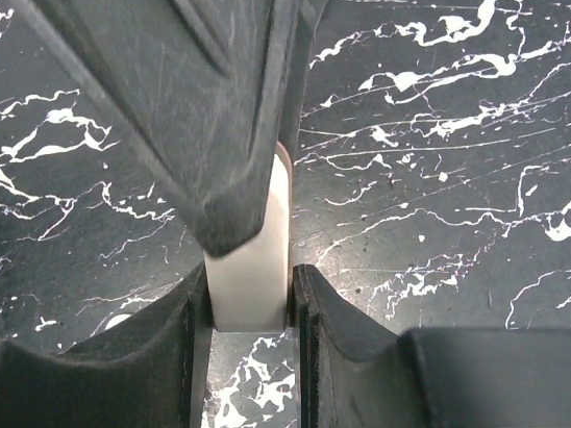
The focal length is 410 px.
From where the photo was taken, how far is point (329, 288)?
0.370ft

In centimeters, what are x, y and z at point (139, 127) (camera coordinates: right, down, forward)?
(-2.7, -1.6, 7.6)

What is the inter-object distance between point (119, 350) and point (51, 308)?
27.4cm

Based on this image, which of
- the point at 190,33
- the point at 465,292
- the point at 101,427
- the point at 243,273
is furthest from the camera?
the point at 465,292

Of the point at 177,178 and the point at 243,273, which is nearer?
the point at 177,178

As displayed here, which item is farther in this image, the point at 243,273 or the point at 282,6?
the point at 243,273

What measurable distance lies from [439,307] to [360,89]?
0.567ft

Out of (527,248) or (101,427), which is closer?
(101,427)

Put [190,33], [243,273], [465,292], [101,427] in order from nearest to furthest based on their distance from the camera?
[101,427]
[190,33]
[243,273]
[465,292]

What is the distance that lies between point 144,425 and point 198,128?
52 mm

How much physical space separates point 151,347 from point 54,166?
295 millimetres

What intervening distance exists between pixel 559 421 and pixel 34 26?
85mm

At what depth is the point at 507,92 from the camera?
1.031 ft

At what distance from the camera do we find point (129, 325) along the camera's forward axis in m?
0.09

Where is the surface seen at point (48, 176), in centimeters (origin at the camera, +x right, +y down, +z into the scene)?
(-18.3, -2.9, 31.3)

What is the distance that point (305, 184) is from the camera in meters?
0.31

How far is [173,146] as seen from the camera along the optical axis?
0.08 metres

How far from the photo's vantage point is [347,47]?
324 millimetres

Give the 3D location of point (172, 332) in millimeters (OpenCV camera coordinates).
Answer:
(-23, 24, 83)

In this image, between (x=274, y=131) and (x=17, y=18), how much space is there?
36.6 cm

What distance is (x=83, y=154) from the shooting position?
31.5 centimetres

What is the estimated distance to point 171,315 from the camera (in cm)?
9.1

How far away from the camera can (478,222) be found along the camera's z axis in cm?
29.9
